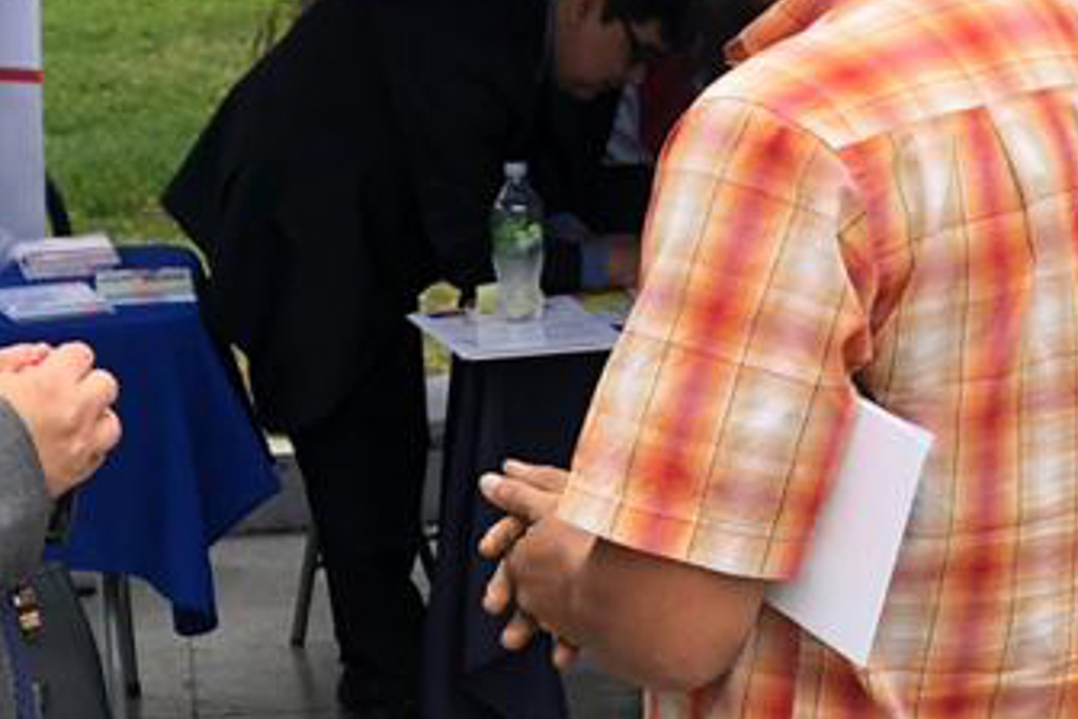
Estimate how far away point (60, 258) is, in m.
4.988
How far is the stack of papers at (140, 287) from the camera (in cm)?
471.5
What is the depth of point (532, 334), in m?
4.145
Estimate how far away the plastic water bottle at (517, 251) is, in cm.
422.3
